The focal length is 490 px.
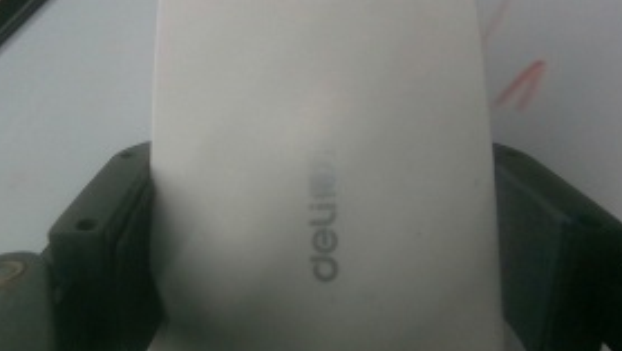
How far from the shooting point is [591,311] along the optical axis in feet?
0.252

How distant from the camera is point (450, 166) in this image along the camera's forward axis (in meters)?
0.089

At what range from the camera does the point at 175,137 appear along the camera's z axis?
8.6 cm

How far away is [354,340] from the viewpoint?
0.282ft

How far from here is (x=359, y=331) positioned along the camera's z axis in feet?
0.282

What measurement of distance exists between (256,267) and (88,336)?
2.9 centimetres

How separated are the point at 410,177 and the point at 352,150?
0.011 m

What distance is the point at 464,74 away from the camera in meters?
0.091

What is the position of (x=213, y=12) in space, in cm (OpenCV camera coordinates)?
(-1.8, -3.1, 8.8)

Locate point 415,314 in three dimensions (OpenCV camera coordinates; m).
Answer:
(0.018, 0.024, 0.087)

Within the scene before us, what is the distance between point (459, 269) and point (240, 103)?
48 millimetres

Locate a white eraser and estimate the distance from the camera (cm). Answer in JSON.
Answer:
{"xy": [321, 155], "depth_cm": 8.8}

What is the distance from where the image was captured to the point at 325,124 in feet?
0.289

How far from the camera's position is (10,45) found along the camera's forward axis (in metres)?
0.117

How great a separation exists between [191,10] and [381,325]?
6.6 centimetres
